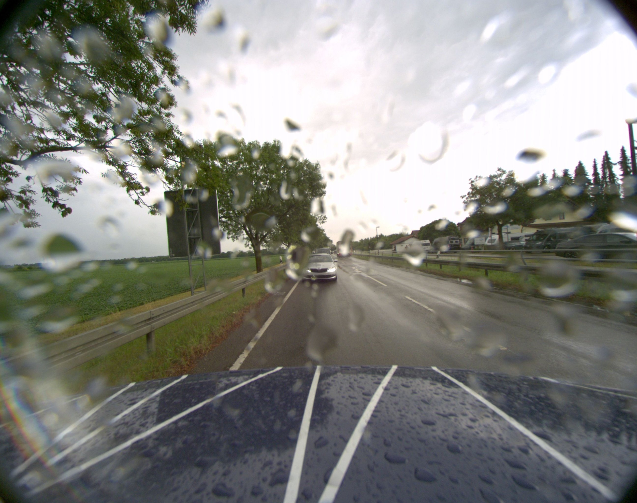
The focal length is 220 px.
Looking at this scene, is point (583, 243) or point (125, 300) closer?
point (583, 243)

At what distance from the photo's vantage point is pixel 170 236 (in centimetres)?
829

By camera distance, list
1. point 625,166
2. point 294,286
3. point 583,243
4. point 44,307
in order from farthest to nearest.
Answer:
point 625,166 > point 44,307 > point 583,243 > point 294,286

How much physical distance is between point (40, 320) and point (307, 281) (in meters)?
13.0

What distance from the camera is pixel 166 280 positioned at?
2651cm

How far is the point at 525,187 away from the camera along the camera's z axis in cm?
2399

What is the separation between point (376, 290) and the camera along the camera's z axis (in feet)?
30.0

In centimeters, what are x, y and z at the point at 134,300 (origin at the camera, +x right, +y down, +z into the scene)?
(-1235, 311, 1493)

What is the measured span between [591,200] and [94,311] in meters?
68.6

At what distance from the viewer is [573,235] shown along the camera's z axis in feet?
70.3

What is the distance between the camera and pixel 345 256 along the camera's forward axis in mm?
44517

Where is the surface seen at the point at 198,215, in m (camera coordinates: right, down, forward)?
(-4.41, -1.40, 8.15)

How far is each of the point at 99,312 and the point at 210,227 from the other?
9.88 m

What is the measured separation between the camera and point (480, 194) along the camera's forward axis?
85.2 ft

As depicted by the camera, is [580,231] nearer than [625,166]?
Yes

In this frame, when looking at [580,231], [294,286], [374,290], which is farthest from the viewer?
[580,231]

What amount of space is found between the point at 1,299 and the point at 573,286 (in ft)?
126

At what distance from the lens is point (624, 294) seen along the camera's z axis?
21.4 feet

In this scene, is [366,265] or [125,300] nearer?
[125,300]

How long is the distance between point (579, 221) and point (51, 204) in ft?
191

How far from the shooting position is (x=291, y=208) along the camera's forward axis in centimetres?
2142

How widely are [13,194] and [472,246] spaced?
4048 centimetres

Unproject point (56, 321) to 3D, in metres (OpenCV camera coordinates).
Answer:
(-12.64, 3.23, 10.73)
